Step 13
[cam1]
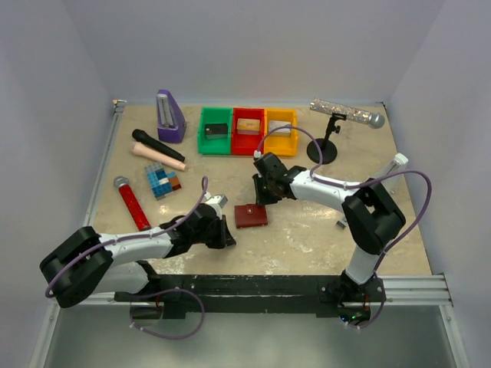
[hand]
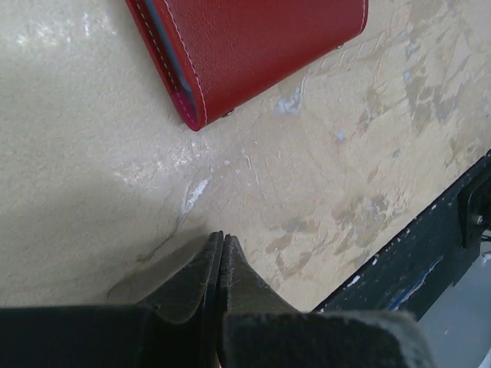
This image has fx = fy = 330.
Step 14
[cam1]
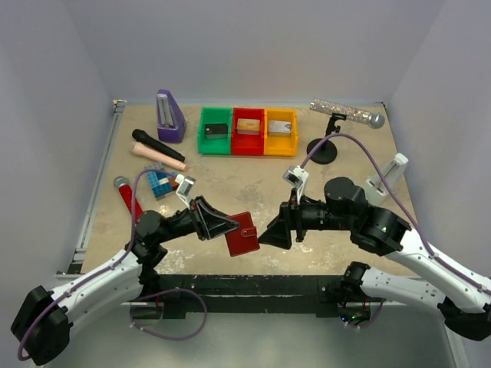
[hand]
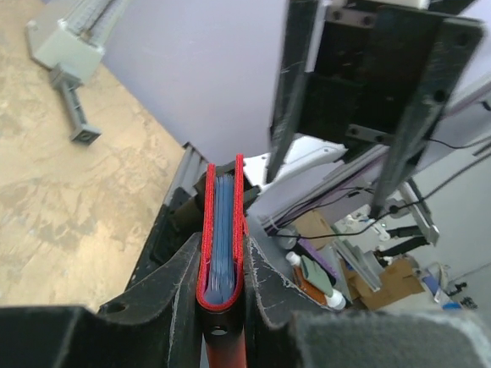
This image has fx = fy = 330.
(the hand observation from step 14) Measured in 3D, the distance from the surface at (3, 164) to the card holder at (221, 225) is 35 cm.
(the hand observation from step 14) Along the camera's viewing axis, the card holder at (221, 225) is 13 cm out.
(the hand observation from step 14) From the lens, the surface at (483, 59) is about 68 cm away.
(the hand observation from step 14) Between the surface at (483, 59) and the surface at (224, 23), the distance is 54 cm.
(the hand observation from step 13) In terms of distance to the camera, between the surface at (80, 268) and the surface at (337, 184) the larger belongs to the surface at (337, 184).
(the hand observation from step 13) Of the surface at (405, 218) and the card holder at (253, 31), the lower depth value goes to the card holder at (253, 31).
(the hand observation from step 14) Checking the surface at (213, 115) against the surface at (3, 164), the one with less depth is the surface at (3, 164).
